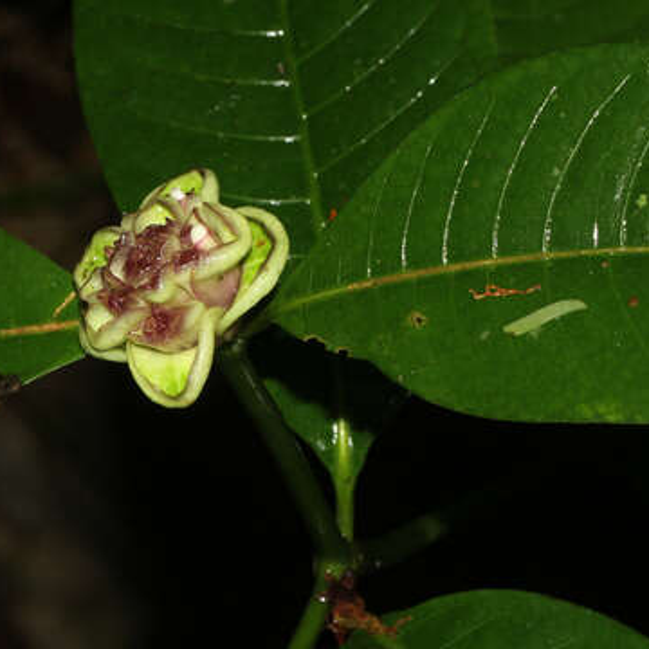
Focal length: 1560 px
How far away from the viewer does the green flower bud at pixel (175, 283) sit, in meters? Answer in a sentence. Measured from the camera, the green flower bud at pixel (175, 283) is 0.189 meters away.
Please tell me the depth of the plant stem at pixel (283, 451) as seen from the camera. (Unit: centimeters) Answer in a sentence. The camera sees the plant stem at pixel (283, 451) at a depth of 20.4 centimeters.
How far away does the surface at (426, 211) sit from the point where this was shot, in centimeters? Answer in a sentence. The surface at (426, 211) lies at roughly 19.5 centimeters from the camera.
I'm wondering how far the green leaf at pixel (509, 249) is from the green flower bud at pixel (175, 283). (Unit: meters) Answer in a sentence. The distance separating the green flower bud at pixel (175, 283) and the green leaf at pixel (509, 249) is roughly 0.041 meters.
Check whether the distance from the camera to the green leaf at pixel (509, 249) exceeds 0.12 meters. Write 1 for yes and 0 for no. 1
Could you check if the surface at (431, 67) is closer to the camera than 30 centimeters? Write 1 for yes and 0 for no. 1
